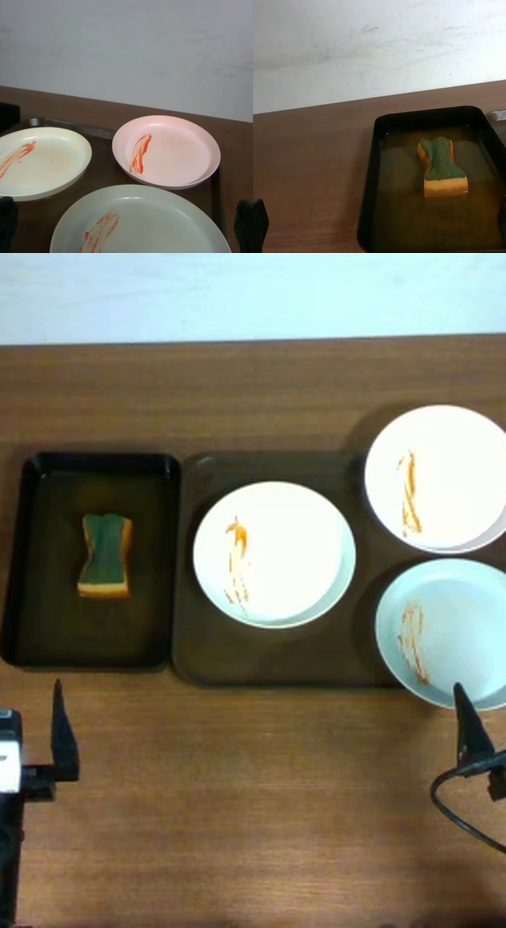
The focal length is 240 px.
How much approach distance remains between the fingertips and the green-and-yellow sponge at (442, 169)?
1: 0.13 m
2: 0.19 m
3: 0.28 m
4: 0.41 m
2
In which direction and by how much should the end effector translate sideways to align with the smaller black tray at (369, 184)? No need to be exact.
left: 0.02 m
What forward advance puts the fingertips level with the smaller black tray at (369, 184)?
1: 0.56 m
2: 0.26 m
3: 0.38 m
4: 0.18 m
4
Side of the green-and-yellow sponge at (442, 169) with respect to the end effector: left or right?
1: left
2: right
2
